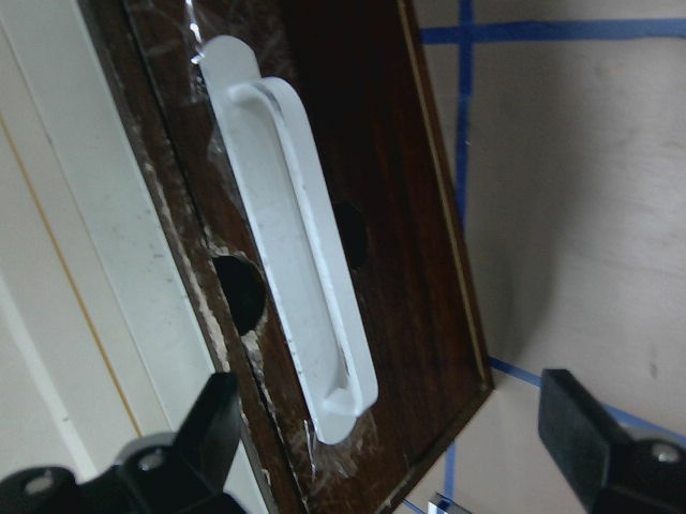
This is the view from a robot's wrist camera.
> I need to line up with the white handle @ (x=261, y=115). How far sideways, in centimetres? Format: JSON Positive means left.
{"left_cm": 5.4}
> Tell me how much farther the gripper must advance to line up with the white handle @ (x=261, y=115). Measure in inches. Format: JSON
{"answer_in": 3.2}
